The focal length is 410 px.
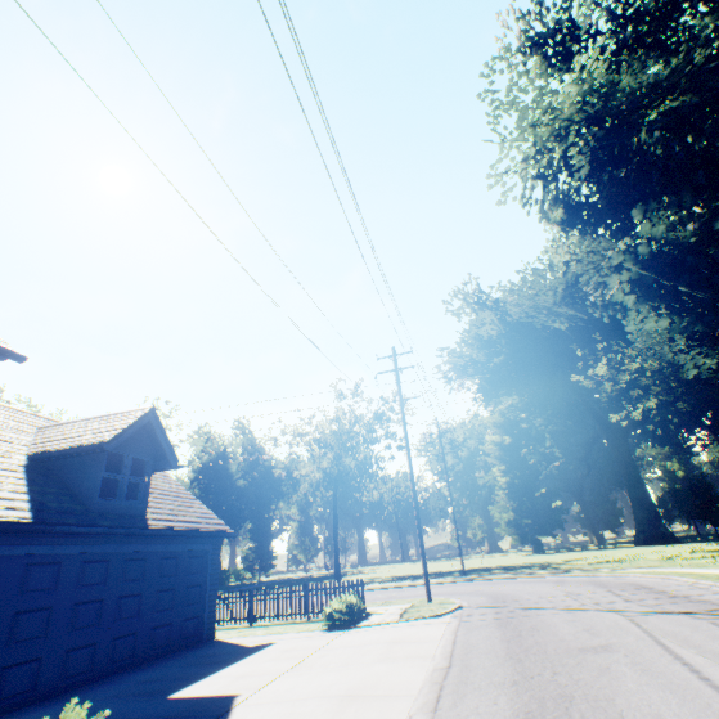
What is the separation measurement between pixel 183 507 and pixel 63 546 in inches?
227

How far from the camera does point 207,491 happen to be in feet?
203

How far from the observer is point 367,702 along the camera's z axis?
21.7 feet

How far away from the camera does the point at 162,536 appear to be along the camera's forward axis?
13.3 m

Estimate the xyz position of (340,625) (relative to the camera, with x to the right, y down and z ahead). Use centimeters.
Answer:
(-65, 912, 1445)

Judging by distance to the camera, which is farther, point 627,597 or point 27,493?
point 627,597

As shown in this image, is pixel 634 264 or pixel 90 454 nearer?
pixel 90 454

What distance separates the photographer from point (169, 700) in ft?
26.6

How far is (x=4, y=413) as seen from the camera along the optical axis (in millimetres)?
13528

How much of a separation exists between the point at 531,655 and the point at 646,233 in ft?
60.5

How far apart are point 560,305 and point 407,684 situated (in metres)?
26.3

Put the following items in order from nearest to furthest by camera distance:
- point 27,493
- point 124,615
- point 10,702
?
point 10,702 < point 27,493 < point 124,615

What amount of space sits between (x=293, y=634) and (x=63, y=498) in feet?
27.2

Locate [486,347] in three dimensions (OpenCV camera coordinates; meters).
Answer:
(15.53, -1.50, 49.83)

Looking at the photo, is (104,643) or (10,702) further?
(104,643)

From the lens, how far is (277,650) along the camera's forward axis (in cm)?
1168

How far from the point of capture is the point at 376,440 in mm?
52418

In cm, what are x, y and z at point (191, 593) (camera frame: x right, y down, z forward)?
(-565, 784, 1416)

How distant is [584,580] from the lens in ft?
65.4

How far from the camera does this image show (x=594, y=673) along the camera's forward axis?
6897 millimetres

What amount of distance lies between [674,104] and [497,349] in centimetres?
3009

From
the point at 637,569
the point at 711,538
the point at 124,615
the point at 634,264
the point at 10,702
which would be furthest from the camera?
the point at 711,538

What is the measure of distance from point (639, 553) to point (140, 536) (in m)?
38.9
